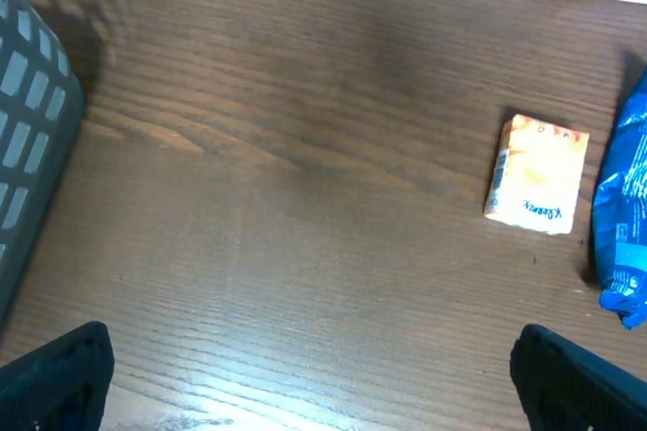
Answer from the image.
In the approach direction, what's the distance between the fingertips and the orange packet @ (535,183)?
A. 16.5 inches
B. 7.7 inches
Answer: B
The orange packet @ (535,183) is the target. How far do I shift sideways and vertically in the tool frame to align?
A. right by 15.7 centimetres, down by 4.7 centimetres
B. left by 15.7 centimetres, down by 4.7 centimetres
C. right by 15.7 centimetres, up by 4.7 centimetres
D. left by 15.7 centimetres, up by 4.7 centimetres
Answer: A
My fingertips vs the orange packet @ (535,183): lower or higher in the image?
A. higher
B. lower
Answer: B
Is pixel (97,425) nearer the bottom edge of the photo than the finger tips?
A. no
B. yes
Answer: B
